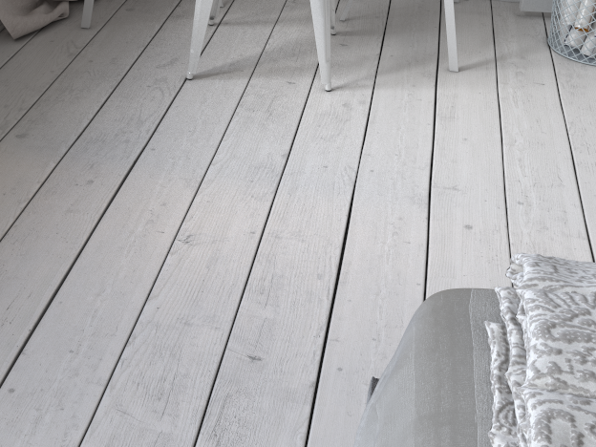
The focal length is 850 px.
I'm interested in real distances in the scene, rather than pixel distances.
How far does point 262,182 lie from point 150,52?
2.51 ft

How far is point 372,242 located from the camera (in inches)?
70.9

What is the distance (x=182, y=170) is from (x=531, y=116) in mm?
969

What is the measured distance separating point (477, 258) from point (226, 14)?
1.38 meters

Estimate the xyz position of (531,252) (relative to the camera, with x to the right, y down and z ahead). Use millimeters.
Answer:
(493, 61, 1803)

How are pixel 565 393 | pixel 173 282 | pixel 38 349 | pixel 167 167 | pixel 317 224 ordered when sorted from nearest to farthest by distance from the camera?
pixel 565 393 → pixel 38 349 → pixel 173 282 → pixel 317 224 → pixel 167 167

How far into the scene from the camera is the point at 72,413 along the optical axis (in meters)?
1.37

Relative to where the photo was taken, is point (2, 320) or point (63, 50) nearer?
point (2, 320)

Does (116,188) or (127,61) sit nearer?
(116,188)

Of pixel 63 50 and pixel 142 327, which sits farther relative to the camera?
pixel 63 50

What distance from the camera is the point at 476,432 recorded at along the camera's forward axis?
710 mm

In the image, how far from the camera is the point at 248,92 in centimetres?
232

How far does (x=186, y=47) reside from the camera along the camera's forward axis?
8.33 feet

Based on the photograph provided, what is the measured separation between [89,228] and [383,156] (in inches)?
29.2

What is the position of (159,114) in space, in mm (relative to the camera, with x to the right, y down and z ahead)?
(-362, -285, 2194)

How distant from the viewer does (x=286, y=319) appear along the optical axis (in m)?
1.59

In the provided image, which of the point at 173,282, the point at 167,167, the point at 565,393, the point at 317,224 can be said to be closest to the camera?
the point at 565,393

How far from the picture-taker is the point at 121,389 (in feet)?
4.67

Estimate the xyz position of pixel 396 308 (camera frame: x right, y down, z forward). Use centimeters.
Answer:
(19, 16, 163)

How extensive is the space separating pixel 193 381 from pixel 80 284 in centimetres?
34

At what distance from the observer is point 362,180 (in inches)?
78.6

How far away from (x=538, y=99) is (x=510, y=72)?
0.18m

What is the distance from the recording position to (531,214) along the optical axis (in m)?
1.92
